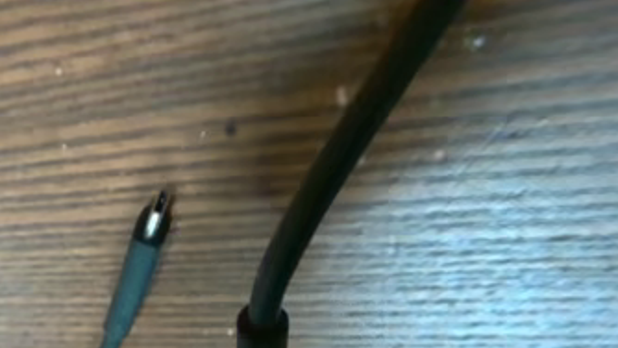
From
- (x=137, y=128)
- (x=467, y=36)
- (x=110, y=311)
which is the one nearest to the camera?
(x=467, y=36)

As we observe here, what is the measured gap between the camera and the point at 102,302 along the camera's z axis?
0.456 feet

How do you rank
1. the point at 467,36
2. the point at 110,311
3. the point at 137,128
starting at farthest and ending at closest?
the point at 110,311 > the point at 137,128 > the point at 467,36

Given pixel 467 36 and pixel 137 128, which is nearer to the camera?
pixel 467 36

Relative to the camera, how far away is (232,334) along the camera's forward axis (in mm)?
134

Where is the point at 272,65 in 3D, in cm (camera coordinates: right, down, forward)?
(-0.6, -1.9, 10.6)

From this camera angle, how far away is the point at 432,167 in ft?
0.35

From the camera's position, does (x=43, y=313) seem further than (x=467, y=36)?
Yes

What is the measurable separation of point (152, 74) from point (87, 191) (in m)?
0.03

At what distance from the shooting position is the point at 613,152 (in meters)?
0.10

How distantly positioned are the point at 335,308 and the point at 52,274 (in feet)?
0.22

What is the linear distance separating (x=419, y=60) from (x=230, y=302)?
67 mm

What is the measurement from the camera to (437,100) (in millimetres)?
102

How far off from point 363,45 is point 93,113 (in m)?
0.06

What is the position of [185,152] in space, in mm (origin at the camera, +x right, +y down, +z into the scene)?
(-24, -4, 117)

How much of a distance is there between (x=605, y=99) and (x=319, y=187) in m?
0.05

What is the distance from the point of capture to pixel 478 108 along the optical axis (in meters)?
0.10

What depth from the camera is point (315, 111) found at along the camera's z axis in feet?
0.35

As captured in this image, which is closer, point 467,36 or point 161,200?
point 467,36

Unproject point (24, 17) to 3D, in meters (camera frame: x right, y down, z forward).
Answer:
(-0.054, -0.029, 0.112)

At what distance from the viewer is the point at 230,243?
0.405 feet

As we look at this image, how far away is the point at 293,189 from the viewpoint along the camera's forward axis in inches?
4.53

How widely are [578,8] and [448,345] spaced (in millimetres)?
67
